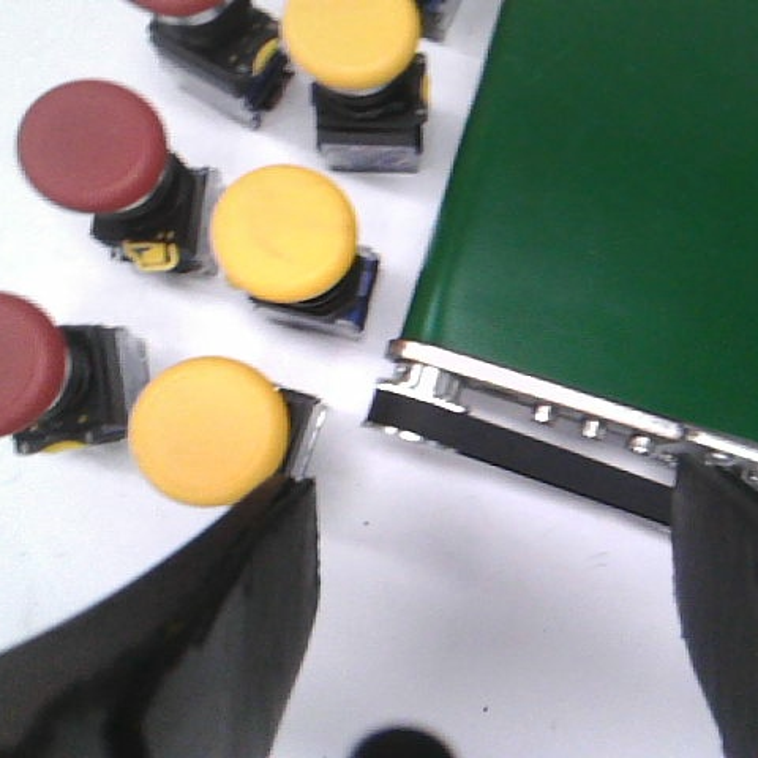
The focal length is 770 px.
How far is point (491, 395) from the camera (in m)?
0.22
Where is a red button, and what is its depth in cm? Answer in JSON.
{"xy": [90, 135], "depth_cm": 20.6}
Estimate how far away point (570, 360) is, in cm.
20.8
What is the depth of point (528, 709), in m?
0.26
